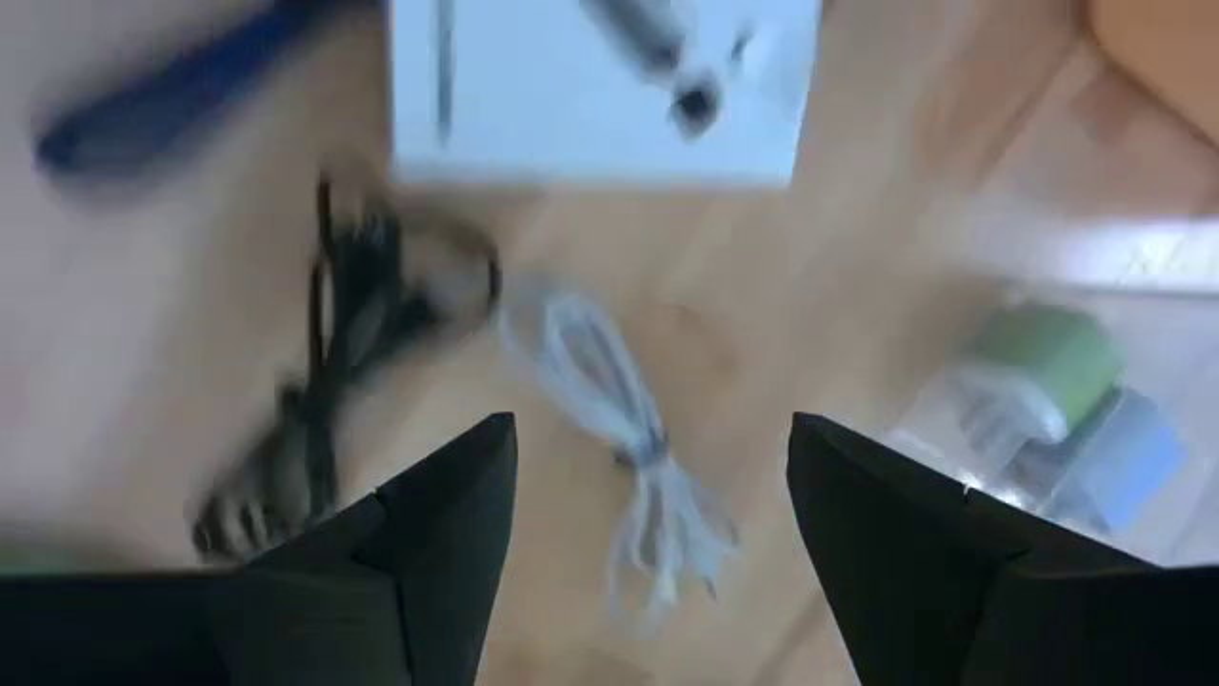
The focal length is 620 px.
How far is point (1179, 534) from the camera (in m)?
0.309
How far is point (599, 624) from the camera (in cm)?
22.6
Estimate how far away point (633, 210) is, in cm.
18.9
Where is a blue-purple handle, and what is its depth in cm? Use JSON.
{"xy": [172, 96], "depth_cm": 14.7}
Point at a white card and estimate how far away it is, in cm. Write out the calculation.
Position in the image: (593, 86)
Edge pixels: (395, 92), (806, 92)
Apparent size = 806 − 395 = 411 px
Physical size ≈ 11.3 cm
Depth = focal length × physical size / apparent size = 620 × 11.3 / 411 = 17.0 cm
